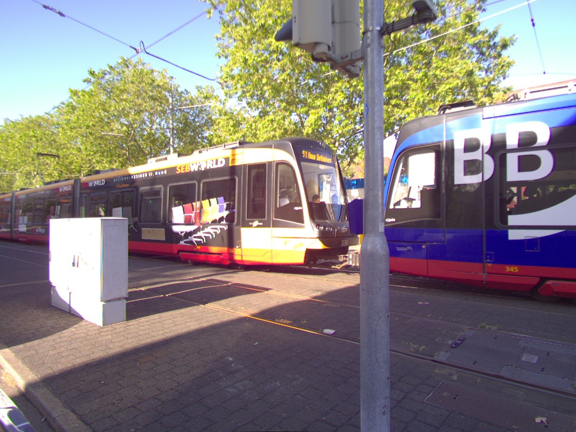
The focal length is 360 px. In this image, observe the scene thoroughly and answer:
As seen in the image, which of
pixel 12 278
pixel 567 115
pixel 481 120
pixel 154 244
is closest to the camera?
pixel 567 115

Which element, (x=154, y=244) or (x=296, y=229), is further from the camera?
(x=154, y=244)

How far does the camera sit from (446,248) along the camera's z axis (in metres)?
6.52

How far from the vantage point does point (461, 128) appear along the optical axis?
20.9 feet

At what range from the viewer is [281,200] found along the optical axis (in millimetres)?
8439

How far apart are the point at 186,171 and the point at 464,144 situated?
748cm

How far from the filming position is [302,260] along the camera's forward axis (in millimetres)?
8165

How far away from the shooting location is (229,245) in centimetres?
936

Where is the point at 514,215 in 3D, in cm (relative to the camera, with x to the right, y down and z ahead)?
(362, -1, 584)

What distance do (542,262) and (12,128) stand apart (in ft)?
196

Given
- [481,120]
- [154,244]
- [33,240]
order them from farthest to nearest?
[33,240], [154,244], [481,120]

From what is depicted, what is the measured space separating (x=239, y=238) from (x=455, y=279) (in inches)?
196

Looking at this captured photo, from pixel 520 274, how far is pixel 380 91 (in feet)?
17.5

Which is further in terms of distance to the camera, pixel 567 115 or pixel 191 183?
pixel 191 183

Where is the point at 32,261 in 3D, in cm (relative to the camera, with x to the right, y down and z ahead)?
(-912, 157, 1254)

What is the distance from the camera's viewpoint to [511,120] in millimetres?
5791

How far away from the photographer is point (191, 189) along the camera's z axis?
13.9m

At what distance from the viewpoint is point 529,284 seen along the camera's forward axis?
19.0 feet

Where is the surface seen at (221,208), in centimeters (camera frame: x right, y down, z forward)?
(-178, -18, 959)

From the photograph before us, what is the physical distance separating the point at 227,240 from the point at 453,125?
588 centimetres

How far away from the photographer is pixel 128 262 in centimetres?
493

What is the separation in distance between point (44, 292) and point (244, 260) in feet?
14.0

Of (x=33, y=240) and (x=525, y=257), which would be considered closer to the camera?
(x=525, y=257)
